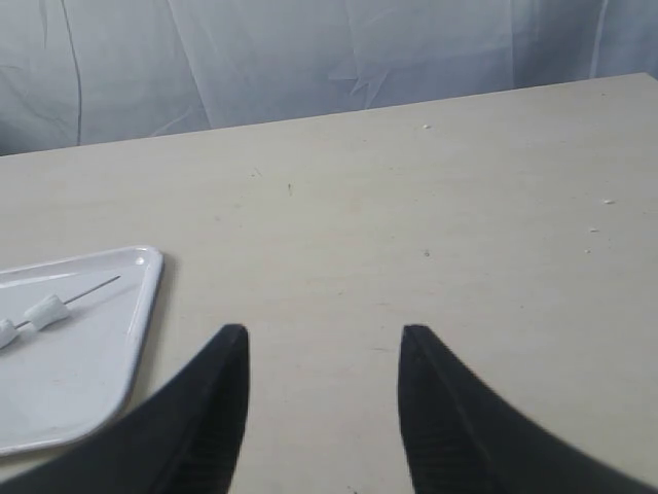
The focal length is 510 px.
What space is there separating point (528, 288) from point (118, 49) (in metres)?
0.684

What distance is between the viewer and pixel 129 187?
601 mm

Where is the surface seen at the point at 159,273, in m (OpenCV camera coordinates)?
(-0.145, 0.041, 0.440)

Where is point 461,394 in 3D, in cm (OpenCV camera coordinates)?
(2.2, 2.8, 8.6)

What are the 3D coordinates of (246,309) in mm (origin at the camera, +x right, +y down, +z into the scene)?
(-63, 65, 396)

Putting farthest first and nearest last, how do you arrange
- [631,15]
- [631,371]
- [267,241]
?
[631,15]
[267,241]
[631,371]

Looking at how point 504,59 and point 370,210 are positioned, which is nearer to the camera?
point 370,210

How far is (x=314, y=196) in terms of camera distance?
519 mm

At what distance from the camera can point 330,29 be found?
2.387 ft

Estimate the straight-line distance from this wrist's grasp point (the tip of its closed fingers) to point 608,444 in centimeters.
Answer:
22.5

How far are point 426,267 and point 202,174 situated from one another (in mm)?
313

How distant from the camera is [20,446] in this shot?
31.1cm

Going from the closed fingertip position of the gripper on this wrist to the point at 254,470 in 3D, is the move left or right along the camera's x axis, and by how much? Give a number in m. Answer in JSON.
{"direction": "left", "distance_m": 0.040}

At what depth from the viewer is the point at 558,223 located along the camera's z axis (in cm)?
42.2

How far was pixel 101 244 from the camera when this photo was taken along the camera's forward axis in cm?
50.5

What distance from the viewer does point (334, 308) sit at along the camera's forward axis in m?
0.380

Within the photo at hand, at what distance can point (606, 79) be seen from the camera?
63.6cm

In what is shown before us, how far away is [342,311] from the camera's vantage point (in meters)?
0.377

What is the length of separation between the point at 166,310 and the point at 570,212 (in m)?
0.345

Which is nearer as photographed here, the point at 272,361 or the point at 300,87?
the point at 272,361

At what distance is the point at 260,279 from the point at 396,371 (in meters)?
0.147

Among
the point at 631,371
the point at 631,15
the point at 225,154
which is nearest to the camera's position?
the point at 631,371

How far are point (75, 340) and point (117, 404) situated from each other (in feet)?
0.298

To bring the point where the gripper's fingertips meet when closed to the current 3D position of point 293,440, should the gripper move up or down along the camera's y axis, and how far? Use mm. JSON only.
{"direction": "down", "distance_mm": 94}

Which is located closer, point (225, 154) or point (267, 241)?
point (267, 241)

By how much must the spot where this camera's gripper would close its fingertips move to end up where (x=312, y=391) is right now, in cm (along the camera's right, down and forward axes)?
(-0.9, 7.4, 20.3)

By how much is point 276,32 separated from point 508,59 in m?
0.341
